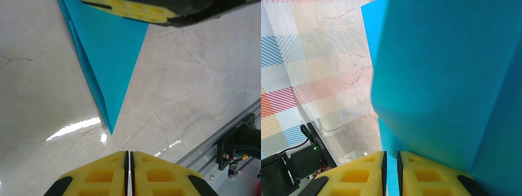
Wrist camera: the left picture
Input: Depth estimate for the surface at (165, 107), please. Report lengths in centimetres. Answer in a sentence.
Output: I'd say 19.2 centimeters.
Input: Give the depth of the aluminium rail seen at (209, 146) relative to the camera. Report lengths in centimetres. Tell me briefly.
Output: Estimated at 28.9 centimeters.
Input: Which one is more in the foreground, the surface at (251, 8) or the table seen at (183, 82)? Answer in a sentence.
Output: The table seen at (183, 82) is closest.
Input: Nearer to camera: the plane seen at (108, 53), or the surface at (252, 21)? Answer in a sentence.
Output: The plane seen at (108, 53) is nearer.
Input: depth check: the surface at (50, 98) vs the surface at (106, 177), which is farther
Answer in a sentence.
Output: The surface at (50, 98) is the more distant one.
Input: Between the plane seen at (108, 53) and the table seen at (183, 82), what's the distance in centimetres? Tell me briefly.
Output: approx 11.9 centimeters
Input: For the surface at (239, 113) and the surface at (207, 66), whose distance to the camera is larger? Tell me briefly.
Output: Farther: the surface at (239, 113)
